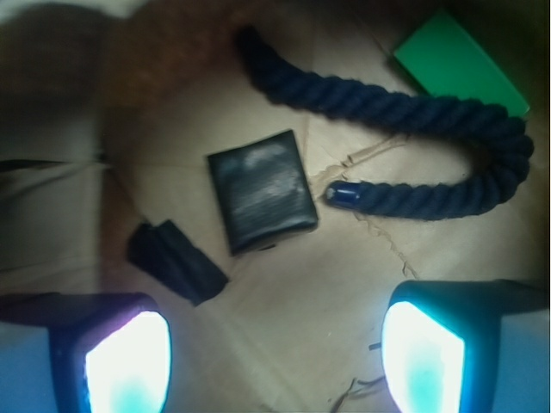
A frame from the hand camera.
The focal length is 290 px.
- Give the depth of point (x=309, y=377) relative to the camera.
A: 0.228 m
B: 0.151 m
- B
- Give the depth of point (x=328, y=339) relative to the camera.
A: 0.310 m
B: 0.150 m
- B
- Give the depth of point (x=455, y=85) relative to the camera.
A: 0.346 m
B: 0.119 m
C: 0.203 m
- B
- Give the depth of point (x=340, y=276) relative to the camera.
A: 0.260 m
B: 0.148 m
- B
